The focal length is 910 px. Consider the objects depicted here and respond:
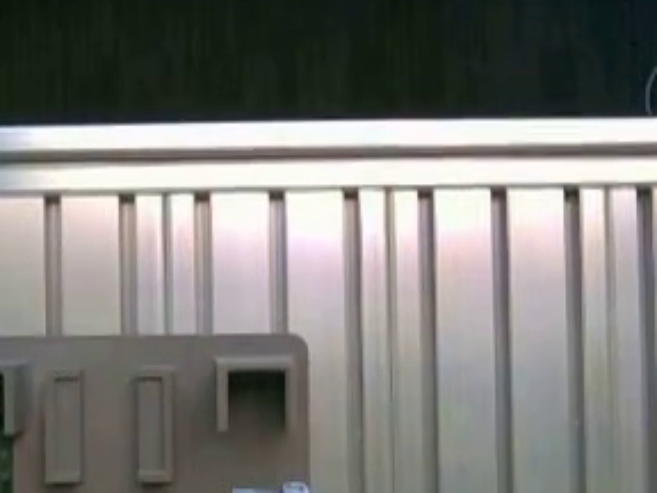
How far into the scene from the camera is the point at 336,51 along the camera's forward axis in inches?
53.82

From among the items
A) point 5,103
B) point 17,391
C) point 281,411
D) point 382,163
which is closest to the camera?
point 17,391

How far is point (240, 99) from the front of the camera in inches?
52.87

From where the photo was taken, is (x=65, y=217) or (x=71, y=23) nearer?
(x=65, y=217)

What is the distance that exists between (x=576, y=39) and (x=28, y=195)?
1.107 meters

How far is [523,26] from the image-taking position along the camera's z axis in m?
1.403

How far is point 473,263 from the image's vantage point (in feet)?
1.618

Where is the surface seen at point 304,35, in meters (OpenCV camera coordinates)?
(-0.039, -0.307, 1.365)

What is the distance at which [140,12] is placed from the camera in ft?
4.416

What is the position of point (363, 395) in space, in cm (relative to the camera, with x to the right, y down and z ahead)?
(1.8, 8.0, 47.8)

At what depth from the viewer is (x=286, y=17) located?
4.483ft

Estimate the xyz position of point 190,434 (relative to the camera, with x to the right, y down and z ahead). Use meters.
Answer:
(-0.071, 0.097, 0.455)

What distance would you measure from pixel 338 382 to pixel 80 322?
14.0 centimetres

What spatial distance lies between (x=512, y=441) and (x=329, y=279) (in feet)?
0.429

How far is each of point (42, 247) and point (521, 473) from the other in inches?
11.11

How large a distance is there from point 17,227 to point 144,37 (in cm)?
92.6

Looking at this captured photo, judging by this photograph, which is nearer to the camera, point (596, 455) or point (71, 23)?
point (596, 455)

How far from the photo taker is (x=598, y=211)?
504mm

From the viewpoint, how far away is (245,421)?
460mm

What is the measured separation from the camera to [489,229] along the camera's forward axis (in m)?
0.496

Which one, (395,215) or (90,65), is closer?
(395,215)

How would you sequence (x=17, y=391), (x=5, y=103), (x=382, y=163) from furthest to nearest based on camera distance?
(x=5, y=103), (x=382, y=163), (x=17, y=391)

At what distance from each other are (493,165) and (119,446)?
248 millimetres
